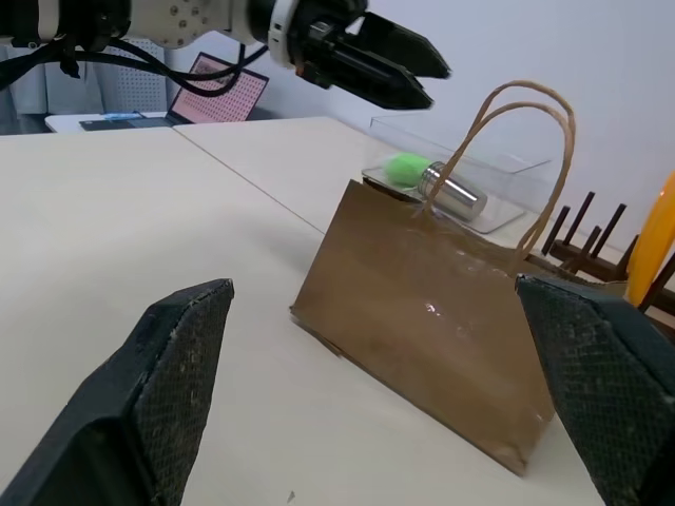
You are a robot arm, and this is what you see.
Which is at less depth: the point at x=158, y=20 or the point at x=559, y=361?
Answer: The point at x=559, y=361.
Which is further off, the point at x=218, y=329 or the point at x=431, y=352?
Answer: The point at x=431, y=352.
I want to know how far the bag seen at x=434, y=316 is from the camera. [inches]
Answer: Roughly 10.8 in.
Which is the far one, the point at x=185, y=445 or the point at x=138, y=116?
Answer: The point at x=138, y=116.
